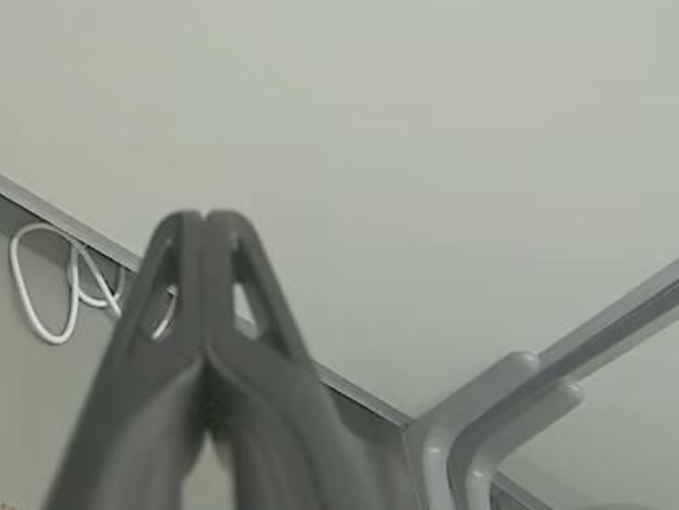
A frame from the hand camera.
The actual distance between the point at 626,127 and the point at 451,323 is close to 0.278m.
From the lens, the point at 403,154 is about 0.762m away.
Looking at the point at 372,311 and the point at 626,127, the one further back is the point at 372,311.
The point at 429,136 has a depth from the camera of 0.752m.
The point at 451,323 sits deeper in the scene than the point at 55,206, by 0.143m.
